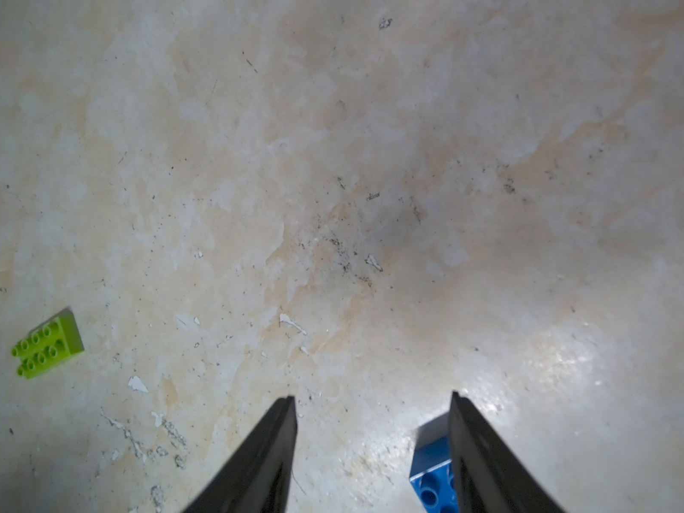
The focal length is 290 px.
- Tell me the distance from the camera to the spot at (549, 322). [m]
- ~0.131 metres
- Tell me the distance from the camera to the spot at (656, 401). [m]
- ~0.119 metres
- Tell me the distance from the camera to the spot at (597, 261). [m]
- ~0.123 metres
